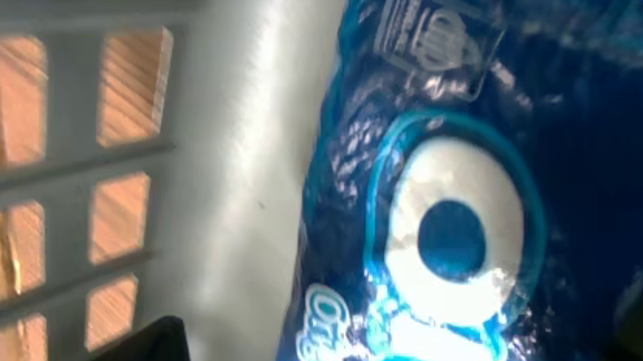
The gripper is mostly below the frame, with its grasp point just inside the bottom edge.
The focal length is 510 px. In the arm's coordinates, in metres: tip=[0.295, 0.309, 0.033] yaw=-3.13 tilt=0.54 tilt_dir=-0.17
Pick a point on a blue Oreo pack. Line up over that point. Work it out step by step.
Blue Oreo pack: at (566, 84)
Going straight down, the gripper lands at: (367, 346)
Gap right in the picture ≈ 0.031 m
Gap up in the picture ≈ 0.055 m
Picture right, in the arm's axes = (cos(yaw), sin(yaw)) = (cos(-3.13), sin(-3.13)) = (-1.000, -0.012)
Picture up, in the arm's axes = (-sin(yaw), cos(yaw)) = (0.012, -1.000)
Move = gap right × picture right + gap up × picture up = 0.031 × (-1.000, -0.012) + 0.055 × (0.012, -1.000) = (-0.030, -0.055) m
Goal = tip + move = (0.295, 0.309) + (-0.030, -0.055) = (0.265, 0.254) m
Length of the move = √((-0.030)² + (-0.055)²) = 0.063 m
Lined up already (within 0.02 m)? 0.063 ≥ 0.02, so no
